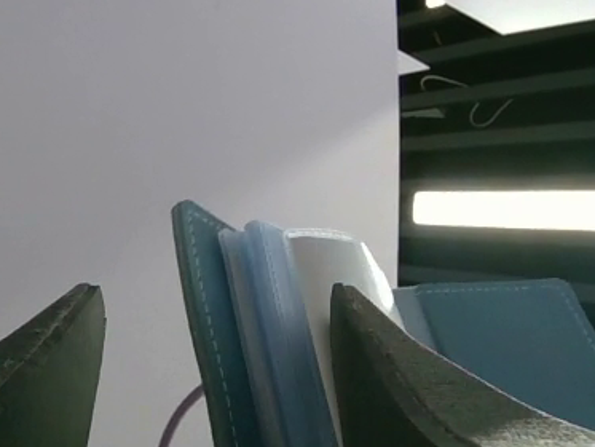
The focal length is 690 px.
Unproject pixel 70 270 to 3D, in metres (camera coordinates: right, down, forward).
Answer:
(-0.231, 0.048, 0.690)

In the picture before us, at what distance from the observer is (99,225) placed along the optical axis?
71.0 cm

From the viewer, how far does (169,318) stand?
0.756 m

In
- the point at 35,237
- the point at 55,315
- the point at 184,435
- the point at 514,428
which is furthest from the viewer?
the point at 184,435

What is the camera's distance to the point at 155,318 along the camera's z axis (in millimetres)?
745

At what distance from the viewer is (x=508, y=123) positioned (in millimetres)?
2256

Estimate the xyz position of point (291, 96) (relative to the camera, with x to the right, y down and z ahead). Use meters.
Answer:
(-0.009, -0.158, 0.860)

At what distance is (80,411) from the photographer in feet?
0.402

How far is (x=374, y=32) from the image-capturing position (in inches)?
37.28

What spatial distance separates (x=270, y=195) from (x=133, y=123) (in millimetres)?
193

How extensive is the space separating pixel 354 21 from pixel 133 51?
12.95 inches

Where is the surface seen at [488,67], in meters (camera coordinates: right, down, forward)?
(0.635, -0.520, 2.344)

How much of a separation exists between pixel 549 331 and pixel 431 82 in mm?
2287

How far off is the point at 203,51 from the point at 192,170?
13.8 cm

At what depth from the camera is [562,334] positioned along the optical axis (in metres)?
0.248

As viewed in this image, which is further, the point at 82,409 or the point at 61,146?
the point at 61,146

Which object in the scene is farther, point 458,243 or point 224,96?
point 458,243

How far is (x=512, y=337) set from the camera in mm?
244

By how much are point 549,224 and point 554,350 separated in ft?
6.648

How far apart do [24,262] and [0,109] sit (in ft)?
0.497

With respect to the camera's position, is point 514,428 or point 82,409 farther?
point 82,409

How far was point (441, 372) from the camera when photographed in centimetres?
9.6

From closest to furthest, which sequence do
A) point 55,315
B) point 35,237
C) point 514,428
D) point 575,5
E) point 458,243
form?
point 514,428 < point 55,315 < point 35,237 < point 575,5 < point 458,243
